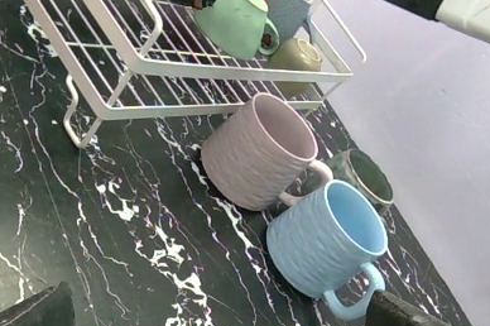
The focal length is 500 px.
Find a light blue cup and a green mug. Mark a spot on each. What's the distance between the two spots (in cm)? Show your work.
Light blue cup: pixel (328, 238), depth ≈ 46.9 cm
Green mug: pixel (236, 23), depth ≈ 59.5 cm
Gap across the image ≈ 27.2 cm
Depth gap = 59.5 − 46.9 = 12.6 cm
Total distance = √(gap across the image² + depth gap²) = √(27.2² + 12.6²) = 30.0 cm
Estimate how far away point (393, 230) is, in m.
0.749
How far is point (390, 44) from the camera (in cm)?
84.4
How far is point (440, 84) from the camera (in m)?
0.785
